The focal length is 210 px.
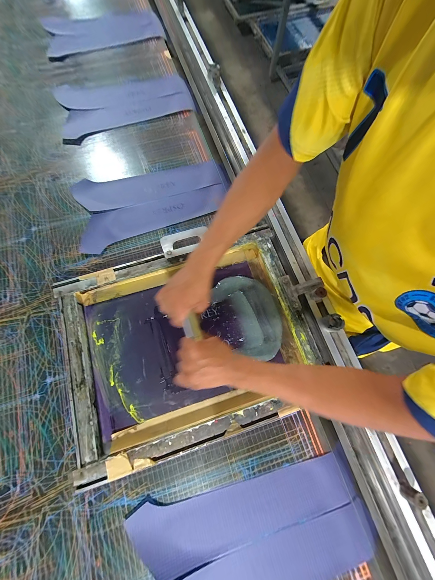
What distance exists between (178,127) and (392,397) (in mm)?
839

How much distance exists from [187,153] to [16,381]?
735mm

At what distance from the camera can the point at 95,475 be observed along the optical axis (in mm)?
389

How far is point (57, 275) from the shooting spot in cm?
51.8

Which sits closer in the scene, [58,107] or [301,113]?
[301,113]

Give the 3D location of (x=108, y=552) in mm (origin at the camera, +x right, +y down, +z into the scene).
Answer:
(-200, 483, 379)

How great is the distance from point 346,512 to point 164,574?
1.166 feet

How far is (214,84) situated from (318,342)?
0.85 m

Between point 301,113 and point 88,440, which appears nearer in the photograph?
point 301,113

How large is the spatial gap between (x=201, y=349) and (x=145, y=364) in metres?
0.19

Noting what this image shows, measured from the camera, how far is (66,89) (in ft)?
2.16

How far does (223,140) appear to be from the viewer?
64.8cm

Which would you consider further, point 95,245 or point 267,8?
point 267,8

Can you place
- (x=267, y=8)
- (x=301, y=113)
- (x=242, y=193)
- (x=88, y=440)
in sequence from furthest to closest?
1. (x=267, y=8)
2. (x=88, y=440)
3. (x=242, y=193)
4. (x=301, y=113)

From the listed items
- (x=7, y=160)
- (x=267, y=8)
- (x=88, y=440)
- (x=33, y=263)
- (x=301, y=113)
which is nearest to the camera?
(x=301, y=113)

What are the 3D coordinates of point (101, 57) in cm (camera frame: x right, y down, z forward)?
(-39.9, -79.9, 70.7)

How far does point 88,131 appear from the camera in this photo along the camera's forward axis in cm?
62.6

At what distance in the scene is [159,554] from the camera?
0.38m

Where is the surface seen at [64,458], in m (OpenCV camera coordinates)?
(-0.311, 0.342, 0.416)

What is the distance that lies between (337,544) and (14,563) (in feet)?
1.95

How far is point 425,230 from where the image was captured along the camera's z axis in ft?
0.63

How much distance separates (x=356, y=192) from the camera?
25.2cm

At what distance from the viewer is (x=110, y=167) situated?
0.60m
